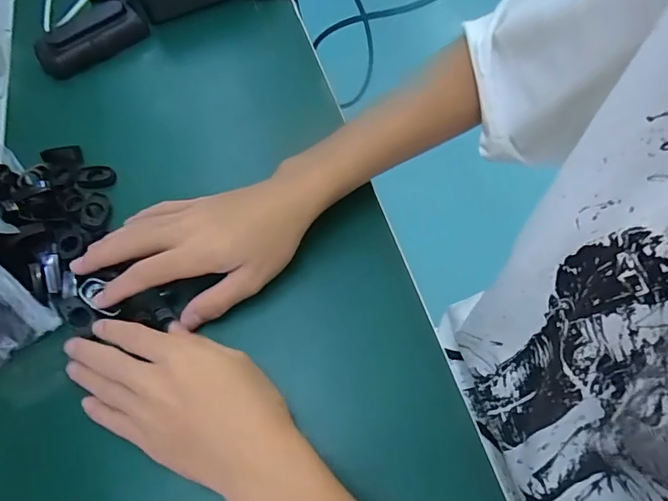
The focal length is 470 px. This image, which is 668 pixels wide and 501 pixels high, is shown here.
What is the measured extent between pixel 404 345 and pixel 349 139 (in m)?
0.150

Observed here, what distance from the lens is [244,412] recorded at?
0.244 metres

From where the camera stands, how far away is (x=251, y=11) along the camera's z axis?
501 millimetres

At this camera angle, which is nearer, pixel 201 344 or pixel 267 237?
pixel 201 344

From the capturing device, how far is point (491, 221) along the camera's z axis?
1.920 ft

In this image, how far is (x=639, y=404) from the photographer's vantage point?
0.791 feet

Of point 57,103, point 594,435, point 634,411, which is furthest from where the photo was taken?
point 57,103

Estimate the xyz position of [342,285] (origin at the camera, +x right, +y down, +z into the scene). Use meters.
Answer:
(0.006, 0.026, 0.341)

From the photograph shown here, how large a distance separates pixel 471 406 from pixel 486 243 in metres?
0.241

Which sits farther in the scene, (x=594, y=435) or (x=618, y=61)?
(x=594, y=435)

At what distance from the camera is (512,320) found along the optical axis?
337 mm

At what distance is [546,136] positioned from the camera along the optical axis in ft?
1.138

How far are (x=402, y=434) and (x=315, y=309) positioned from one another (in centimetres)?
10.1

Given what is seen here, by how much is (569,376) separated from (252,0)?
1.516 ft

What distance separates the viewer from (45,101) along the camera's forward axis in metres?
0.452

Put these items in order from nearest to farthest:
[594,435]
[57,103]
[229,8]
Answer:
[594,435] < [57,103] < [229,8]

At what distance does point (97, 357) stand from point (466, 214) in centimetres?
44.8

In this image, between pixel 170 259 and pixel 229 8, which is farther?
pixel 229 8

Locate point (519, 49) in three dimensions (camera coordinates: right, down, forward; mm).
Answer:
(117, -127, 314)

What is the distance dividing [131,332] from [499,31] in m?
0.310

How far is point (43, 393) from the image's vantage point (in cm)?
28.8

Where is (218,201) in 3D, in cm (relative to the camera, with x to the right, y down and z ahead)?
(-8.2, -3.3, 32.8)

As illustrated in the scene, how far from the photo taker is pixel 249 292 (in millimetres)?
311
